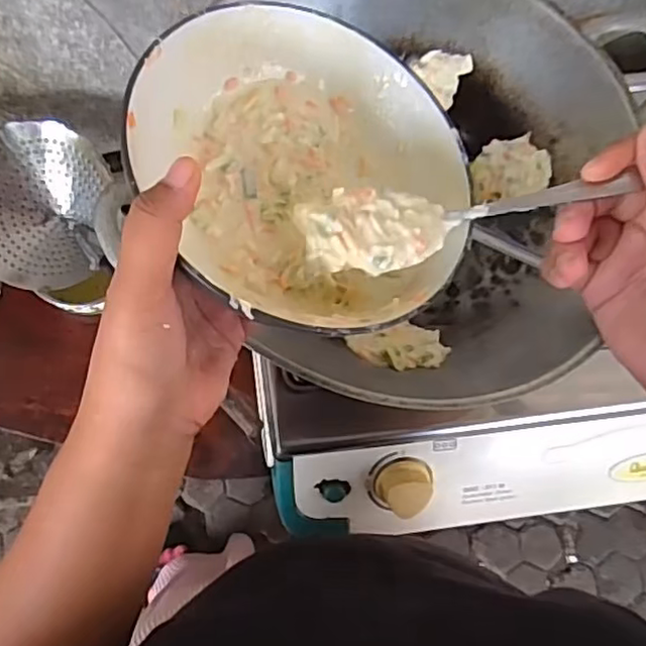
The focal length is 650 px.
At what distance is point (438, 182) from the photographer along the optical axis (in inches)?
13.81

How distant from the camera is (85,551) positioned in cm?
28.1

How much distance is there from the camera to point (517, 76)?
564mm

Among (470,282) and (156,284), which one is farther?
(470,282)

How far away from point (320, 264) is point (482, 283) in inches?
11.82

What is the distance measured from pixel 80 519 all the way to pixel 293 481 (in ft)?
1.10

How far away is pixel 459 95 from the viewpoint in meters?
0.58

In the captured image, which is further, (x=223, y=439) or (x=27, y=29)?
(x=223, y=439)

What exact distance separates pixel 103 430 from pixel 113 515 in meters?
0.04

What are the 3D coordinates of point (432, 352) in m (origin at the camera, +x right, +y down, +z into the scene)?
(0.078, 0.022, 0.483)

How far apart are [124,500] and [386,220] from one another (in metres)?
0.17

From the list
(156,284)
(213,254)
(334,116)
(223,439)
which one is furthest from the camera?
(223,439)

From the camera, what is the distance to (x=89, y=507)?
0.905ft

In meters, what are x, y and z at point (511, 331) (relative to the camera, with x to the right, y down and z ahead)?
(0.140, 0.007, 0.502)

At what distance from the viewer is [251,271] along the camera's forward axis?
312mm

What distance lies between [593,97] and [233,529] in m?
1.14

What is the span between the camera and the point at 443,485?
2.076 ft

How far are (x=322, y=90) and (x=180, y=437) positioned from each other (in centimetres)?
20.6

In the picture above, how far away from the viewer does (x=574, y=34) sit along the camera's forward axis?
537 mm

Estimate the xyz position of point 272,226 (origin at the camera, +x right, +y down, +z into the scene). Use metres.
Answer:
(-0.027, -0.048, 0.324)

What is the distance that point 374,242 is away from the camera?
0.29 metres

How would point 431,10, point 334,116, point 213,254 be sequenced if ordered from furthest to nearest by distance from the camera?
point 431,10 → point 334,116 → point 213,254

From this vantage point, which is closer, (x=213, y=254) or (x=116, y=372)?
(x=116, y=372)
